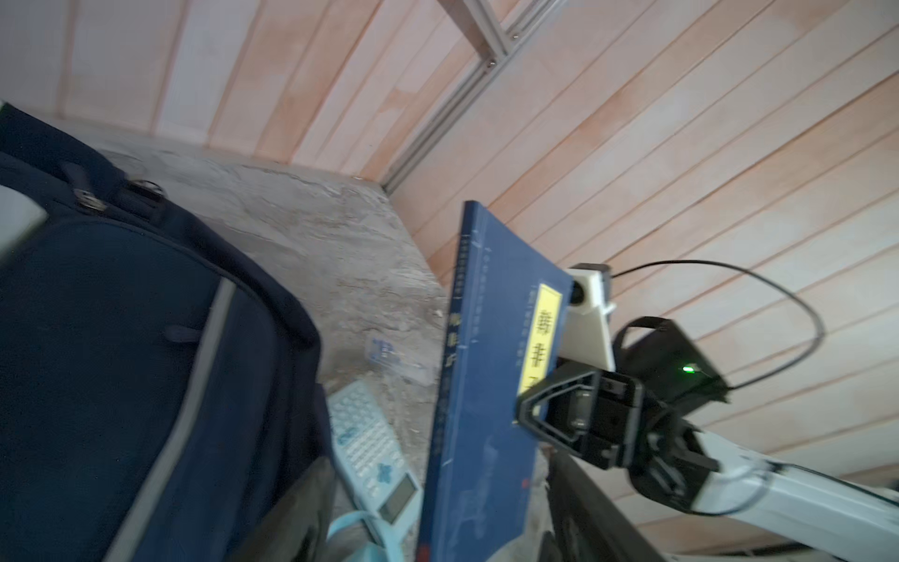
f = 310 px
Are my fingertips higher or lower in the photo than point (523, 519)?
Higher.
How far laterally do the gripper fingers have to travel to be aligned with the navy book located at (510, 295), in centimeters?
4.3 cm to the right.
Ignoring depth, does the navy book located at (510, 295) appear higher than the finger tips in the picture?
Yep.
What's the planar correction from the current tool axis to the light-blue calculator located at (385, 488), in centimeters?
5.9 cm to the left; 25.6 cm down.
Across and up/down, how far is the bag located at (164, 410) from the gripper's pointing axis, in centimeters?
18.4 cm to the left; 7.5 cm down.
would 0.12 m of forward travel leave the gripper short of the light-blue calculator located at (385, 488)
Yep.
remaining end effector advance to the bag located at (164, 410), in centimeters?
9.5 cm.
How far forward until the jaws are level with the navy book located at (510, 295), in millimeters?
103 mm.
